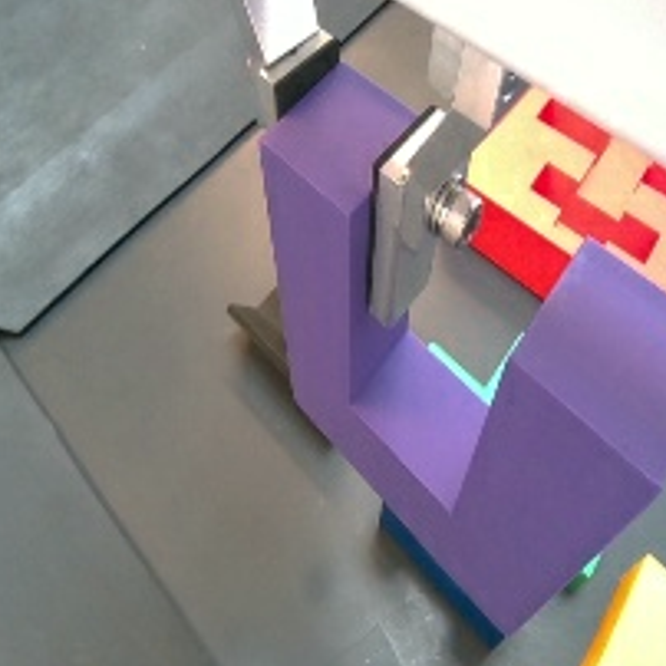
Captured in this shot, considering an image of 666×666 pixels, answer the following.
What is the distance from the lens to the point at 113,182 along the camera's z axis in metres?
0.502

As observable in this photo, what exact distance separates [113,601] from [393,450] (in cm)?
25.4

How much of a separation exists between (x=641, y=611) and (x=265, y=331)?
304mm

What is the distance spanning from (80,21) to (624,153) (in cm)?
52.3

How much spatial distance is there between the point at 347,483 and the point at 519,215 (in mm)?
223

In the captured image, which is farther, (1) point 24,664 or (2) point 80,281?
(2) point 80,281

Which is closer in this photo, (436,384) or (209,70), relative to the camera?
(436,384)

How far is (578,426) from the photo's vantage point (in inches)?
3.81

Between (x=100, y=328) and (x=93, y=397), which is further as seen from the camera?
(x=100, y=328)

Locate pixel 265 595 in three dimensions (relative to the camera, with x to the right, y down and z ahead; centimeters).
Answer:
(-4.8, 14.1, 36.4)

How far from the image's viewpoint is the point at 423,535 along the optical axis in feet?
0.601

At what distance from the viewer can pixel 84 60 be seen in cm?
49.0

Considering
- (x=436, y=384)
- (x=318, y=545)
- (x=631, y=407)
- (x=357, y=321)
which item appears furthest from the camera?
(x=318, y=545)

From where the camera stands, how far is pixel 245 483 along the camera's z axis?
15.74 inches

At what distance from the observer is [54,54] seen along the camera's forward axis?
47.6 cm

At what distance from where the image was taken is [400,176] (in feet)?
0.369

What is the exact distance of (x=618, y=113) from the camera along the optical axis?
64 mm

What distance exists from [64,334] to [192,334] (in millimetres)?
120

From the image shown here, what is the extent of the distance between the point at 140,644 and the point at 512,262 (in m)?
0.379

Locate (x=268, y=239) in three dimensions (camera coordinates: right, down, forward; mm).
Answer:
(-63, -69, 508)

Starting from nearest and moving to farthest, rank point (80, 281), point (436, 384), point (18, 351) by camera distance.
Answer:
point (436, 384), point (18, 351), point (80, 281)

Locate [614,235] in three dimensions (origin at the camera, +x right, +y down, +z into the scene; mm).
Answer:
(252, -65, 464)

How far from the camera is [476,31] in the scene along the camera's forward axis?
7.2cm
